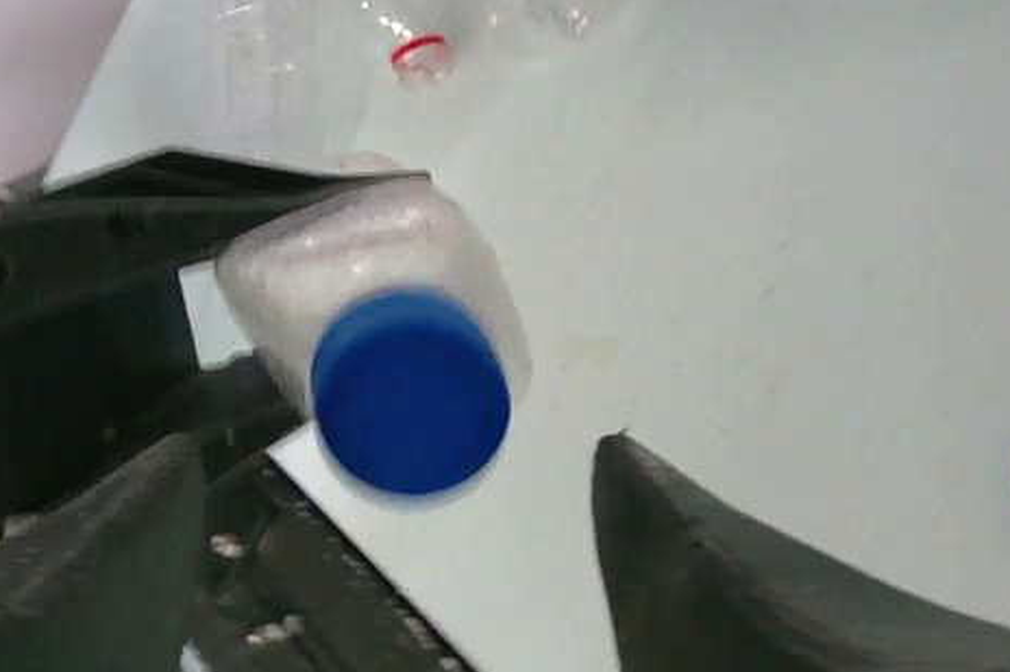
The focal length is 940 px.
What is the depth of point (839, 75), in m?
0.39
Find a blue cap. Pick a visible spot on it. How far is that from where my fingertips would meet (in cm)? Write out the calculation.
Where the fingertips would meet: at (395, 455), depth ≈ 14.9 cm
Blue cap: at (408, 392), depth ≈ 13.8 cm
Forward = object depth - fingertip depth = 13.8 - 14.9 = -1.1 cm
Right of the fingertips ≈ 0.2 cm
Down from the fingertips ≈ -1.1 cm
Straight-line distance = √(forward² + right² + down²) = √((-1.1)² + 0.2² + (-1.1)²) = 1.6 cm
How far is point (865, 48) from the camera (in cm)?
38.0
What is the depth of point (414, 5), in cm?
51.0
